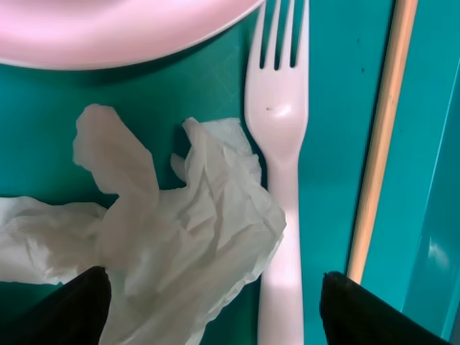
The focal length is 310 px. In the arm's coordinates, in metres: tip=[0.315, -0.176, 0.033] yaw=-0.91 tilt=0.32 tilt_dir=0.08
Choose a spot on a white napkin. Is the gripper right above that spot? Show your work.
White napkin: at (182, 242)
Where the gripper would land: (213, 283)
Error right in the image ~ -0.009 m
Error up in the image ~ 0.010 m
Image right, in the arm's axes = (cos(yaw), sin(yaw)) = (cos(-0.91), sin(-0.91)) = (0.614, -0.790)
Image up, in the arm's axes = (-sin(yaw), cos(yaw)) = (0.790, 0.614)
Move = error right * image right + error up * image up = -0.009 * (0.614, -0.790) + 0.010 * (0.790, 0.614) = (0.002, 0.013) m
New position = tip + move = (0.315, -0.176) + (0.002, 0.013) = (0.317, -0.163) m
Length of the move = sqrt(0.002**2 + 0.013**2) = 0.013 m
Lined up (within 0.02 m)? 0.013 < 0.02, so yes
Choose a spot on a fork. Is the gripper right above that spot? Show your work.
Fork: at (276, 86)
Where the gripper would land: (213, 283)
Error right in the image ~ 0.028 m
Error up in the image ~ 0.061 m
Image right, in the arm's axes = (cos(yaw), sin(yaw)) = (cos(-0.91), sin(-0.91)) = (0.614, -0.790)
Image up, in the arm's axes = (-sin(yaw), cos(yaw)) = (0.790, 0.614)
Move = error right * image right + error up * image up = 0.028 * (0.614, -0.790) + 0.061 * (0.790, 0.614) = (0.065, 0.015) m
New position = tip + move = (0.315, -0.176) + (0.065, 0.015) = (0.380, -0.161) m
Length of the move = sqrt(0.065**2 + 0.015**2) = 0.067 m
Lined up (within 0.02 m)? 0.067 >= 0.02, so no
